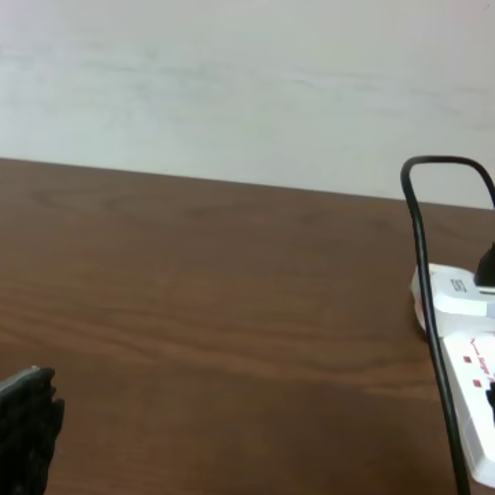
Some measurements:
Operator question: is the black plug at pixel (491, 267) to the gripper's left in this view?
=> no
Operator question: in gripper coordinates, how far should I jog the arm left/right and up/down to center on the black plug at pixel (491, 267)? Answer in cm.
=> right: 16.7 centimeters, then down: 8.1 centimeters
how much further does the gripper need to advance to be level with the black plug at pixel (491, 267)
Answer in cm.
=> 22.4 centimeters
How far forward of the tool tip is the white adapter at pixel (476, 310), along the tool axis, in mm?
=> 201 millimeters
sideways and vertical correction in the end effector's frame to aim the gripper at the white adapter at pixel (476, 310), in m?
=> right: 0.150 meters, then down: 0.103 meters
